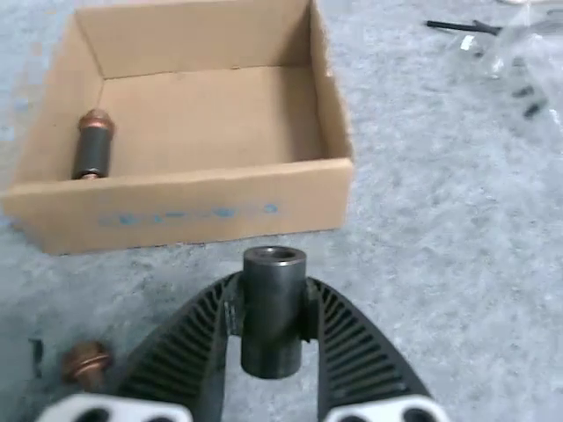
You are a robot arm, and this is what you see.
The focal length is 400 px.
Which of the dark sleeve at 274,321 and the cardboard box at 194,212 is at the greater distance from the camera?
The cardboard box
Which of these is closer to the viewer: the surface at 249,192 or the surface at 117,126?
The surface at 249,192
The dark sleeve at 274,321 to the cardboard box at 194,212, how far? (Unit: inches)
Approx. 3.3 inches
